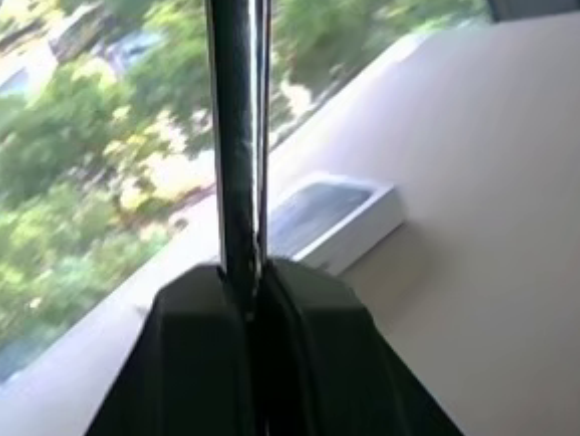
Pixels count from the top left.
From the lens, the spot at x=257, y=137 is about 8.6 centimetres away.
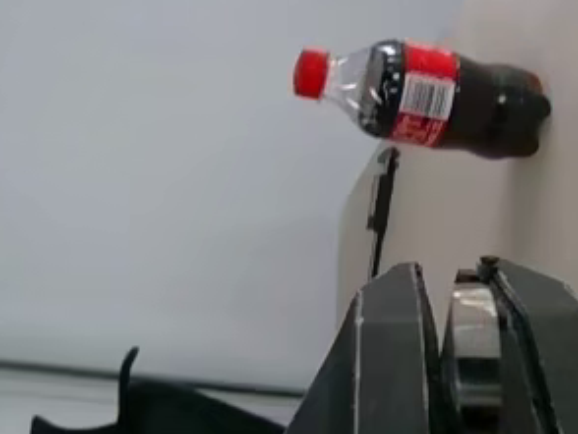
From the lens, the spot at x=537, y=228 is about 45.6 centimetres away.
